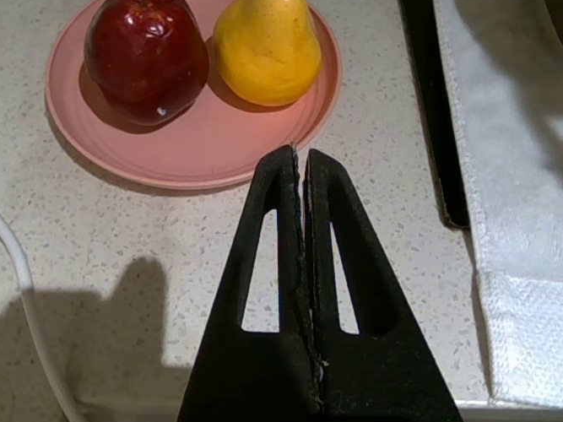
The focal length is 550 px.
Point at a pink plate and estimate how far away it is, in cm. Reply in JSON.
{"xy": [199, 154], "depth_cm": 34.1}
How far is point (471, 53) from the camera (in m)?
0.381
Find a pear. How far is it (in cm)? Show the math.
Pixel: (267, 48)
Edge pixels: (213, 47), (315, 32)
Apparent size = √((315 − 213)² + (47 − 32)²) = 103 px
True size ≈ 6.3 cm
Distance from the camera = focal length × true size / apparent size = 550 × 6.3 / 103 = 33.6 cm
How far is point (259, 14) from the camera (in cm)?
31.3
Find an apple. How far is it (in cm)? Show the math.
Pixel: (147, 52)
Edge pixels: (98, 86), (193, 16)
Apparent size = √((193 − 98)² + (86 − 16)²) = 118 px
True size ≈ 6.8 cm
Distance from the camera = focal length × true size / apparent size = 550 × 6.8 / 118 = 31.7 cm
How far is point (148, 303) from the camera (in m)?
0.295
